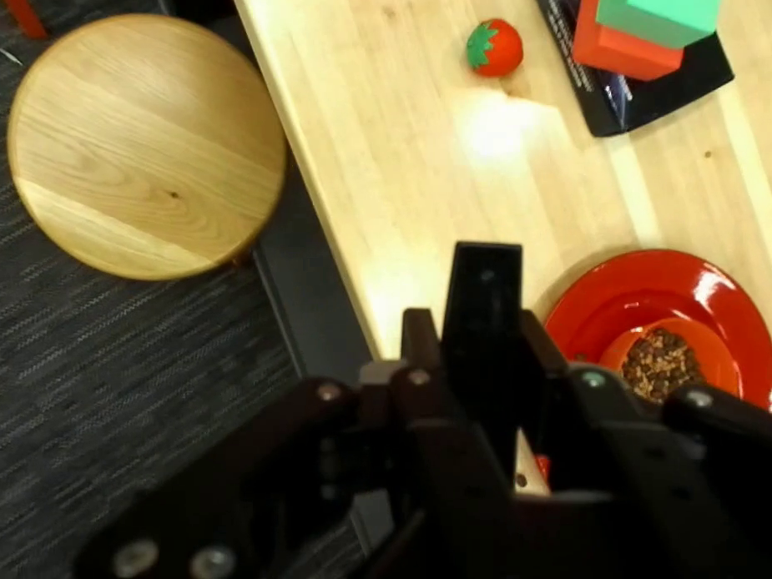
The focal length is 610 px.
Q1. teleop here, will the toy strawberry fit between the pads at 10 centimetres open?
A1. Yep.

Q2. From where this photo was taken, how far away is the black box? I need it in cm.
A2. The depth is 51.9 centimetres.

